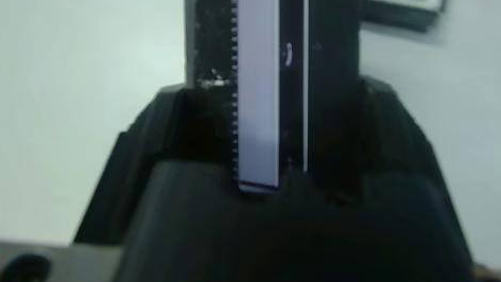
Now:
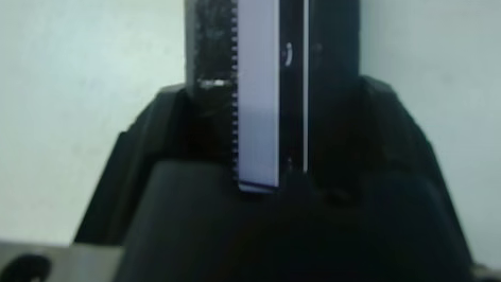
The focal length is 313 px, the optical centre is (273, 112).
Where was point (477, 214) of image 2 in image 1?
out of view
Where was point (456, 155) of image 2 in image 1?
out of view
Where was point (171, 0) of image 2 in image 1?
out of view
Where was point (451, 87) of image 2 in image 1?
out of view
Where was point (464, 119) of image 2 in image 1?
out of view
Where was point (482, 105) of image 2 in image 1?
out of view
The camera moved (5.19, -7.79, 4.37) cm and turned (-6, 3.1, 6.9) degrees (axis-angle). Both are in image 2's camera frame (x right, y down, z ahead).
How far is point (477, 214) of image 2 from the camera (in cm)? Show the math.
Same point in image 1: out of view, so can't triangulate
Depth by eye ≈ 14.1 cm
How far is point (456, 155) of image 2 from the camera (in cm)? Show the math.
Same point in image 1: out of view, so can't triangulate
Depth by eye ≈ 14.4 cm
